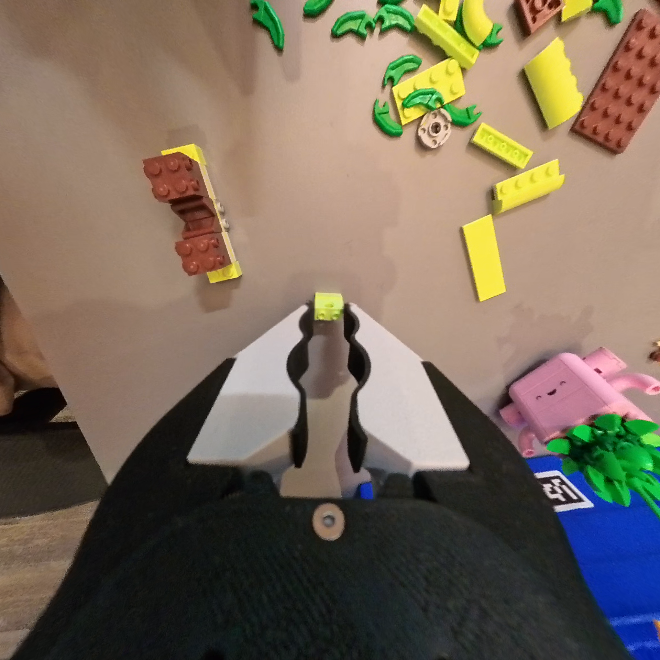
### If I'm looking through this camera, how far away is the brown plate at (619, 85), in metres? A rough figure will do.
0.14 metres

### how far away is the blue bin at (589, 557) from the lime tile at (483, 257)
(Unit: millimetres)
178 millimetres

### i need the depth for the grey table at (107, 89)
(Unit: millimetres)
128 millimetres

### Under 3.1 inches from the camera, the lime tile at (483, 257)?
no

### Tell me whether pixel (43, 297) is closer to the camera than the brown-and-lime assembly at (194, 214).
no

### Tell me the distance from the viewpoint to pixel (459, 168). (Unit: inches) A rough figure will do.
6 inches

